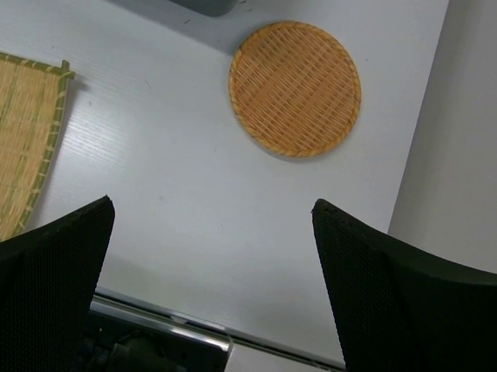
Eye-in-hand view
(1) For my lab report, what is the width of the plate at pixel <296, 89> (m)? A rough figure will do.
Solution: 0.18 m
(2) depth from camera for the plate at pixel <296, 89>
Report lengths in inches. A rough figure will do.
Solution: 18 in
